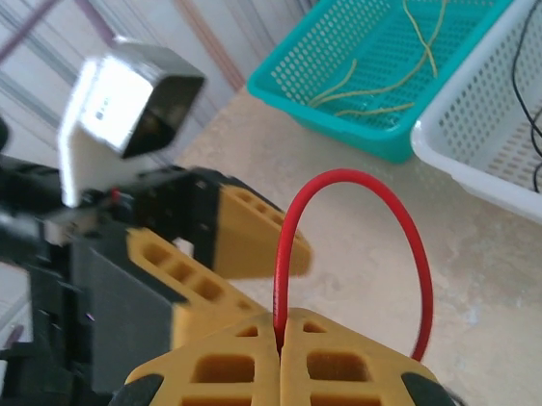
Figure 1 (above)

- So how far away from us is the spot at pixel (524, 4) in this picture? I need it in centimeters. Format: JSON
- {"value_cm": 38.9}
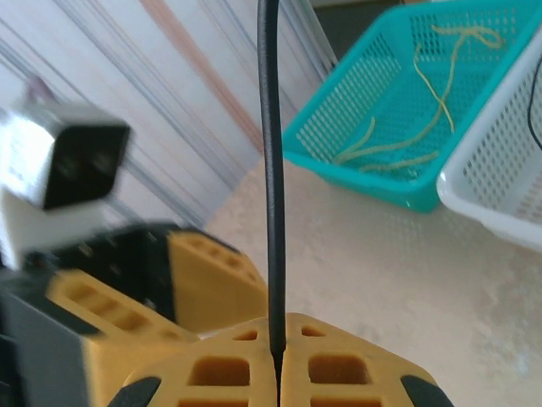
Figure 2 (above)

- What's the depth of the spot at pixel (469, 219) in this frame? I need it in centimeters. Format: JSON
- {"value_cm": 45.2}
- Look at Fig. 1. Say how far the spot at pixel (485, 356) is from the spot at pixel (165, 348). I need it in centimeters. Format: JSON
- {"value_cm": 32.3}
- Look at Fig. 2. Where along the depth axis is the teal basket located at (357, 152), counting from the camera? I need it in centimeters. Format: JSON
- {"value_cm": 60.6}
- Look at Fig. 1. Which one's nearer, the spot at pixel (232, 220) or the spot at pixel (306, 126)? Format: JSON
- {"value": "spot at pixel (232, 220)"}
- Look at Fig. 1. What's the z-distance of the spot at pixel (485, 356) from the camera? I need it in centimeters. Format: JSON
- {"value_cm": 33.8}
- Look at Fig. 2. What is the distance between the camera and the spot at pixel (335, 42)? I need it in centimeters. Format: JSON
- {"value_cm": 259.7}
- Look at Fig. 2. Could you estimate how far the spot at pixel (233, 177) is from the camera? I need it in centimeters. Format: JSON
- {"value_cm": 82.2}
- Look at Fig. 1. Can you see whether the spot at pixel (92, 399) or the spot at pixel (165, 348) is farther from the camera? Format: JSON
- {"value": "spot at pixel (92, 399)"}
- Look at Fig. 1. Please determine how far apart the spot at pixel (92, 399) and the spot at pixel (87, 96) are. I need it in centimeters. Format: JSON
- {"value_cm": 41.4}
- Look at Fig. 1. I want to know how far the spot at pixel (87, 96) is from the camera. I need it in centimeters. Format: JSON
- {"value_cm": 14.6}
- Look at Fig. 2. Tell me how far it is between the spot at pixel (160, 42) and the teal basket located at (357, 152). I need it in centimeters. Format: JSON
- {"value_cm": 39.1}
